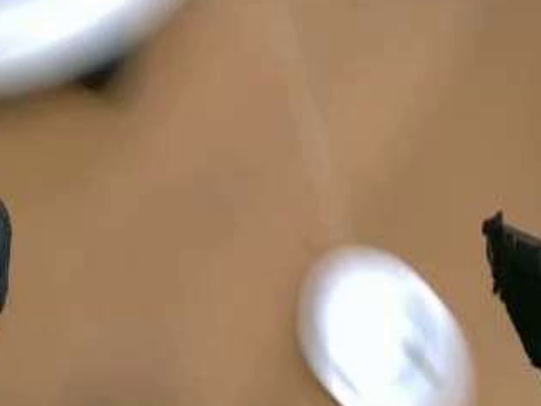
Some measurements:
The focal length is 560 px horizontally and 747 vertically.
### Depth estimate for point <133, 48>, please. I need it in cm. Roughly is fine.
48

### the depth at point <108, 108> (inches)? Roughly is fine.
17

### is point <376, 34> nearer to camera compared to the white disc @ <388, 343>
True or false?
False

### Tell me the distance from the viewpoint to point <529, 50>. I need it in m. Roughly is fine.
0.53

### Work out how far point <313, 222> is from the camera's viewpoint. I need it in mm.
413

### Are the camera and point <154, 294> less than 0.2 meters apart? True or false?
False

